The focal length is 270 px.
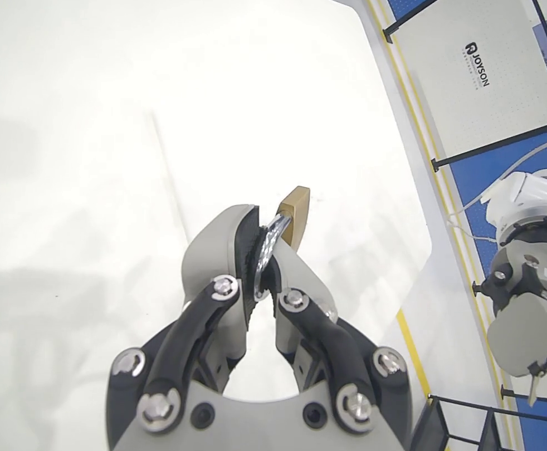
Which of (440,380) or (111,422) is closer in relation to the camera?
(111,422)

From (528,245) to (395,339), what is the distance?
1887 millimetres

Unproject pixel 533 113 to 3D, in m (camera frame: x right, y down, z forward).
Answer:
(2.181, -0.938, 2.146)

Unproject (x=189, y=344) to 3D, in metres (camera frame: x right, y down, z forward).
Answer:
(-0.023, 0.033, 0.072)

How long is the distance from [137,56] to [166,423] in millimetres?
281

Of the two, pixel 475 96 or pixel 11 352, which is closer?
pixel 11 352

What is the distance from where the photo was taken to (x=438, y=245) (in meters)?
2.656

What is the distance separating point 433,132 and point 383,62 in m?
0.870

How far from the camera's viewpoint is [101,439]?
0.173 metres

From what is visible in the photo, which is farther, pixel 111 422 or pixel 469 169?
pixel 469 169

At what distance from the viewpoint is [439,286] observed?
251.5 cm

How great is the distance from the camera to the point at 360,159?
1.557 ft

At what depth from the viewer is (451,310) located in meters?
2.638

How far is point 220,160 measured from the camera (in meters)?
0.275

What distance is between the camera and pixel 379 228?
49.0 cm

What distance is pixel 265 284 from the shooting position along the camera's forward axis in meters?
0.109

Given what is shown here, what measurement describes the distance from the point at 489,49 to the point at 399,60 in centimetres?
78.3
